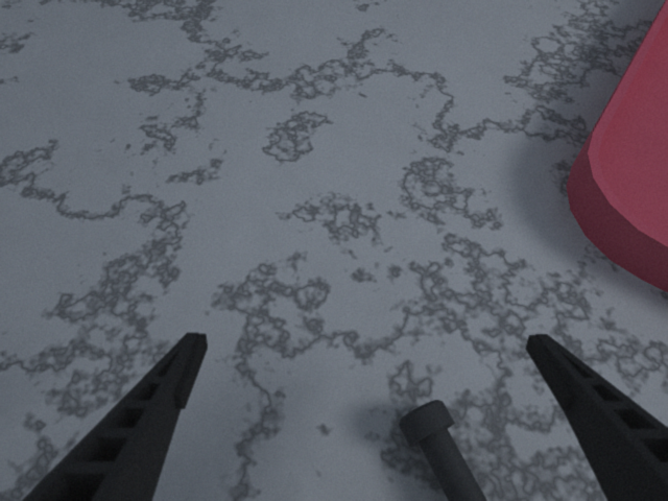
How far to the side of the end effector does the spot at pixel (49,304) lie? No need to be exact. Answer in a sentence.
Relative to the jaws, the side-to-side position of the spot at pixel (49,304) is 0.11 m to the left.
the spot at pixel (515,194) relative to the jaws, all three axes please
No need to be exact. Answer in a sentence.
In gripper coordinates, the offset from the fingertips to the spot at pixel (515,194) is 0.07 m to the right, 0.00 m up and 0.10 m forward.
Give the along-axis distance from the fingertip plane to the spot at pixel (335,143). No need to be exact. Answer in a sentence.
To be level with the spot at pixel (335,143), the gripper must still advance 0.12 m.
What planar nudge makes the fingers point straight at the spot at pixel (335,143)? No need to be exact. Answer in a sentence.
To aim the arm at the spot at pixel (335,143), jog it 0.01 m to the left and 0.02 m up.
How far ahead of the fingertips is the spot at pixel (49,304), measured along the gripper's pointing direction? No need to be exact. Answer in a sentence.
The forward offset of the spot at pixel (49,304) from the gripper's fingertips along the gripper's axis is 0.05 m.
